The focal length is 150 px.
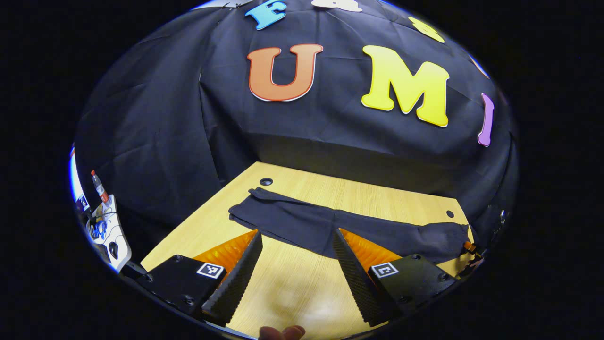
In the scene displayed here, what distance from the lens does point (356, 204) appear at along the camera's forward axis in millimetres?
501

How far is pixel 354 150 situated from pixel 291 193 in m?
0.29

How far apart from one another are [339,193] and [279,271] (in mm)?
381

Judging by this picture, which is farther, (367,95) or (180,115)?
(180,115)

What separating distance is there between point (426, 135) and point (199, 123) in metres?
0.97

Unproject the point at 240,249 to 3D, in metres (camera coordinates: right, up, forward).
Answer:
(-0.049, -0.071, 0.100)

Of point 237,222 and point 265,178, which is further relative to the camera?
point 265,178

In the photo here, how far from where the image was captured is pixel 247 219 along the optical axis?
0.40 m

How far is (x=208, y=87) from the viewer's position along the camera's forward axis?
0.50 m

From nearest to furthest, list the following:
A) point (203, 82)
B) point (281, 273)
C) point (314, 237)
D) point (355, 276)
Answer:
point (355, 276), point (281, 273), point (314, 237), point (203, 82)

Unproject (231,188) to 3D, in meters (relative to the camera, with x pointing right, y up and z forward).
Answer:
(-0.290, -0.076, 0.577)

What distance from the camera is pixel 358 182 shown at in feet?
1.98

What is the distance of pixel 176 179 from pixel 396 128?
3.381 feet

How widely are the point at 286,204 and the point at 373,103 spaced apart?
1.499ft

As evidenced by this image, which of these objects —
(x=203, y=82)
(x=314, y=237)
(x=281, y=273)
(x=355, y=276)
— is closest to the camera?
(x=355, y=276)

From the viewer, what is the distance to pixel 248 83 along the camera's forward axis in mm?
482

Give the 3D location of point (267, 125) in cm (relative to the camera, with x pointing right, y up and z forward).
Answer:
(-13.0, 20.6, 54.6)

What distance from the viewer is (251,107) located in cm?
52.7

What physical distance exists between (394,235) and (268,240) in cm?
35.9

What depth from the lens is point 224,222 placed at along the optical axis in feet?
1.39

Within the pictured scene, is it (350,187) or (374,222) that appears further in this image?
(350,187)

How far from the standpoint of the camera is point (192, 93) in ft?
1.64

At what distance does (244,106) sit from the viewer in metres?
0.53
